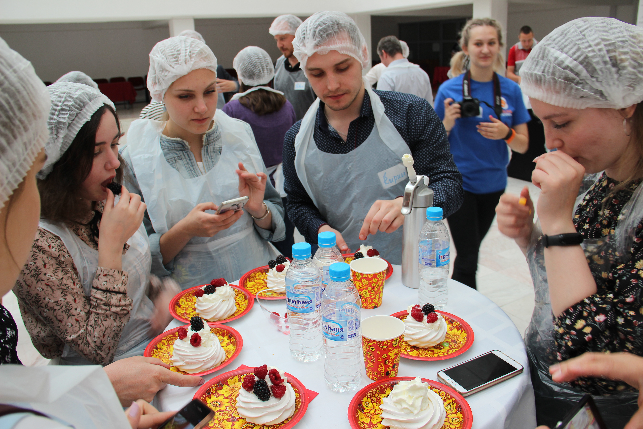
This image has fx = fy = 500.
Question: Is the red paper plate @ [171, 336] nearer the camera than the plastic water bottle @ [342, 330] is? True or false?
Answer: false

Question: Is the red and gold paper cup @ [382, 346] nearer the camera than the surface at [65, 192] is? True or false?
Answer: true

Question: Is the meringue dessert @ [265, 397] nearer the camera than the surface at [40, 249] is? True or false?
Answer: true

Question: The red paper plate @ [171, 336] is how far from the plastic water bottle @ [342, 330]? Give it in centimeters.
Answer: 36.2 cm

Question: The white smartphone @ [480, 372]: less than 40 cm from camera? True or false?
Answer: false

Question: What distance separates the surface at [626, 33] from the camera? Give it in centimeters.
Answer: 76.7 cm

